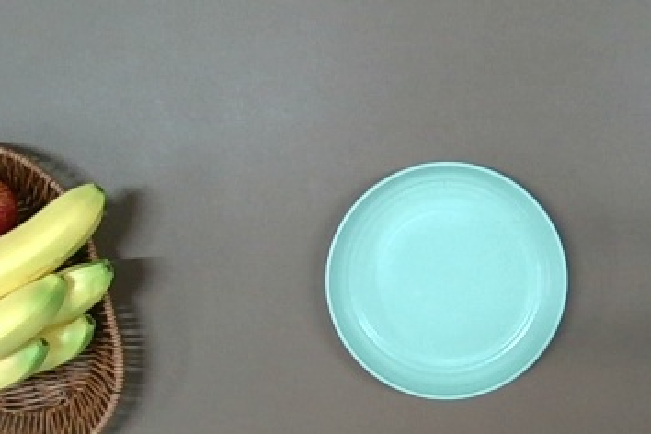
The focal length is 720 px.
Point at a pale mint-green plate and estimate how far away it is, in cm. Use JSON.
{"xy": [445, 282], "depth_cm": 61.0}
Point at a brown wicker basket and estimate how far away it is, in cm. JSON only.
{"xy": [39, 414], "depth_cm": 62.9}
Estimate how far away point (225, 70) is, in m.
0.58
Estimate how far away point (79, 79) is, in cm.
57.9
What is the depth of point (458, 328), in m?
0.62
